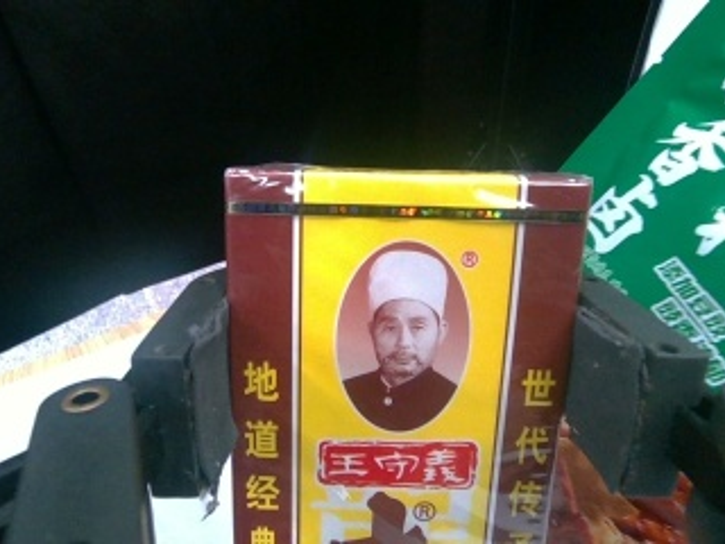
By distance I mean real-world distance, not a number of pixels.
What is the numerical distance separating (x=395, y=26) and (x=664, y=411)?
1245mm

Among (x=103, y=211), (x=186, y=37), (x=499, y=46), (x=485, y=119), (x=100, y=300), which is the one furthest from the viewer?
(x=485, y=119)

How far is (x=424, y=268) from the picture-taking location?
83mm

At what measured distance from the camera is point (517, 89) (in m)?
1.286

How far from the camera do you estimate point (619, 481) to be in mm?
73

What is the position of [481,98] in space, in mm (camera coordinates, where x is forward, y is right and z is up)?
(1371, 328, 480)

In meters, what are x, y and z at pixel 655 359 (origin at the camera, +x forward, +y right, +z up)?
(0.068, 0.040, -0.012)

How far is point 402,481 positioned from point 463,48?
4.316 ft

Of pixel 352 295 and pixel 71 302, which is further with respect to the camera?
pixel 71 302

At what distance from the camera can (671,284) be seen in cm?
14.5

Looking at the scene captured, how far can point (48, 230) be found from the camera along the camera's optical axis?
0.971 m

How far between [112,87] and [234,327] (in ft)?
3.250

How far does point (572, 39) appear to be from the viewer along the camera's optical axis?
110.4 centimetres

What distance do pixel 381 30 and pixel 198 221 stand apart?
62.4cm

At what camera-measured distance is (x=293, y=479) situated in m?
0.090

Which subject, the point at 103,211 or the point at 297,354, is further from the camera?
the point at 103,211

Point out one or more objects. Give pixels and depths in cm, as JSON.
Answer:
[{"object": "green packet", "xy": [719, 193], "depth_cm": 14.0}]

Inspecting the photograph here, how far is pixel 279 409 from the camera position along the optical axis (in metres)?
0.087
